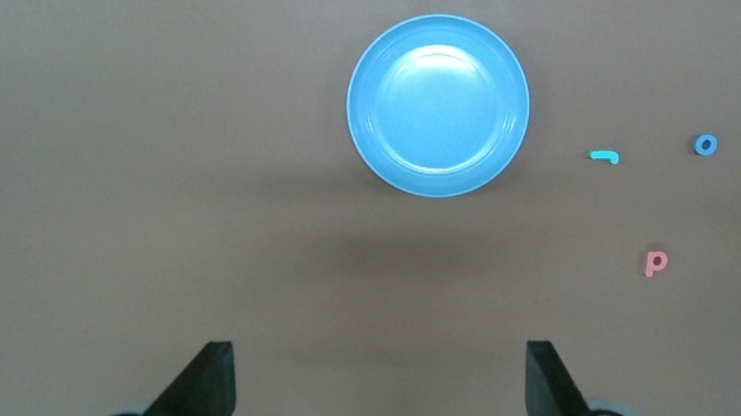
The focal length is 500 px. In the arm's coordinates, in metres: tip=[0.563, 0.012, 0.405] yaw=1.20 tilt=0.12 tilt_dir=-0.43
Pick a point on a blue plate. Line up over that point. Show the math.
Blue plate: at (438, 88)
Spot straight below the gripper: (406, 146)
Offset right in the picture: about 0.037 m
Offset up in the picture: about 0.064 m
Picture right, in the arm's axes = (cos(yaw), sin(yaw)) = (cos(1.20), sin(1.20)) = (0.362, 0.932)
Picture up, in the arm's axes = (-sin(yaw), cos(yaw)) = (-0.932, 0.362)
Move = offset right * picture right + offset up * picture up = 0.037 * (0.362, 0.932) + 0.064 * (-0.932, 0.362) = (-0.046, 0.058) m
New position = tip + move = (0.563, 0.012) + (-0.046, 0.058) = (0.517, 0.070) m
Length of the move = sqrt((-0.046)^2 + 0.058^2) = 0.074 m
Lined up before the move (within 0.02 m)? 0.074 >= 0.02, so no
